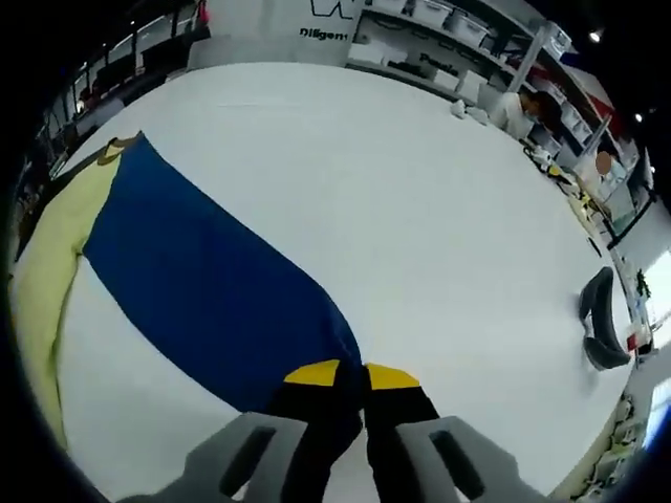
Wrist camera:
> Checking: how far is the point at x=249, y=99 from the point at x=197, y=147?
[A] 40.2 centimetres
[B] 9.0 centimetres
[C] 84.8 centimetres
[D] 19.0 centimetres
[D] 19.0 centimetres
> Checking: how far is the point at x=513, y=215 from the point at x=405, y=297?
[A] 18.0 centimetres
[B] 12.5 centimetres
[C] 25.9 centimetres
[C] 25.9 centimetres
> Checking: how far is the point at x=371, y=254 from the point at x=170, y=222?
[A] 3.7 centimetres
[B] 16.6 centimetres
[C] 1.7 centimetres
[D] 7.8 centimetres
[B] 16.6 centimetres
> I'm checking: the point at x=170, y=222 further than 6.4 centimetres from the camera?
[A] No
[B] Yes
[B] Yes
